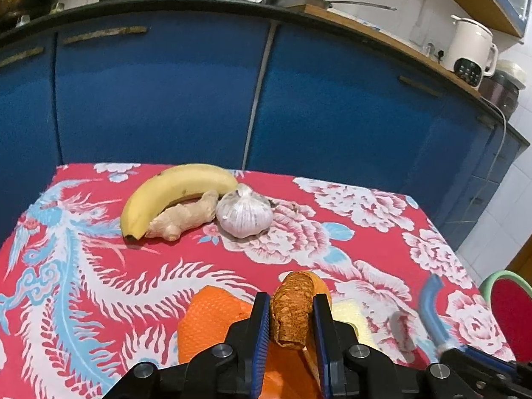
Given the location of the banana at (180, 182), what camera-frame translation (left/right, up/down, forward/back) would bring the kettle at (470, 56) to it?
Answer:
left 72.3 cm, then down 55.3 cm, then back 33.7 cm
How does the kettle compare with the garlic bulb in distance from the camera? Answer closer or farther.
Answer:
farther
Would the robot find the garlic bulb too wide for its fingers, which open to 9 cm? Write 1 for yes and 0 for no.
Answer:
0
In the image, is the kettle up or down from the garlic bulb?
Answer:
up
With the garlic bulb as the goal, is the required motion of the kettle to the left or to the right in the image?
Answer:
left
